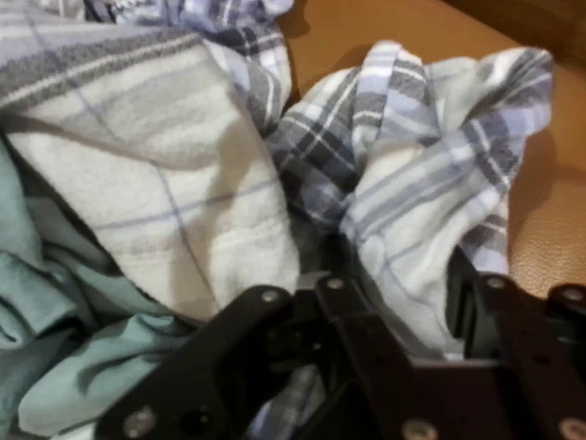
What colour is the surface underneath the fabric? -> It is an orangey tan brown.
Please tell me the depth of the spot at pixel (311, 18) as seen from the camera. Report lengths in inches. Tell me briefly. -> Close to 8.5 inches.
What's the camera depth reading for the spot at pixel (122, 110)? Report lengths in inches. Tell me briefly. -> Roughly 5.2 inches from the viewpoint.
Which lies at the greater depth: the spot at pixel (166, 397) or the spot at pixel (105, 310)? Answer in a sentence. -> The spot at pixel (105, 310) is further away.
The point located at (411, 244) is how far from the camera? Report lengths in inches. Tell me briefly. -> Roughly 5.4 inches from the viewpoint.
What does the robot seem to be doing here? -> It seems to be handling or picking up pieces of fabric, perhaps laundry.
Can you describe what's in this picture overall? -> A black robotic gripper reaches in from the bottom of the view toward rumpled fabric. Some of the fabric is plaid and some is plain. It is all lying on a smooth, leathery-looking surface.
